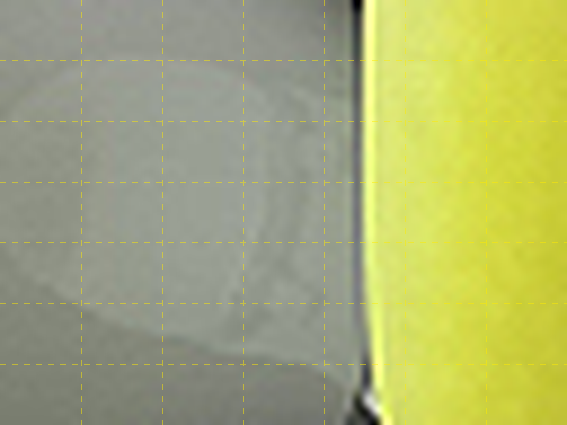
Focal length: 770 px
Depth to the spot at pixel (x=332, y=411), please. 522 millimeters
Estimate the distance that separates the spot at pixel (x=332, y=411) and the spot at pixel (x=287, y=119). 197 millimeters
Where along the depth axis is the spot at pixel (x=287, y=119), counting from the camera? 492 millimeters
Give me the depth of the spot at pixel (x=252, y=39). 491 millimeters
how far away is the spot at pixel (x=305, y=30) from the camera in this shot 516 millimeters
